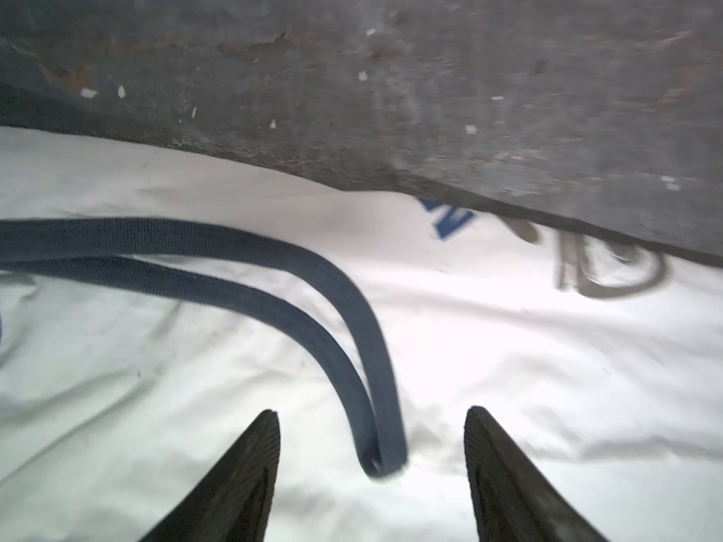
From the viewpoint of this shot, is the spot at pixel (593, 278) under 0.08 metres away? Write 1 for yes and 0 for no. 0
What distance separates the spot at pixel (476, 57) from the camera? around 0.180 metres
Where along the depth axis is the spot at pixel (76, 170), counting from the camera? around 0.150 metres
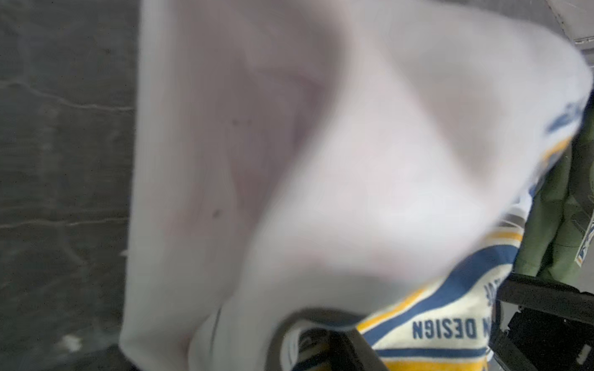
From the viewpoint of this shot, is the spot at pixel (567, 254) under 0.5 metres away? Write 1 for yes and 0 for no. 1
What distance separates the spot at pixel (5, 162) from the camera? around 0.055 metres
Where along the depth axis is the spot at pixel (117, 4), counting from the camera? around 0.066 metres
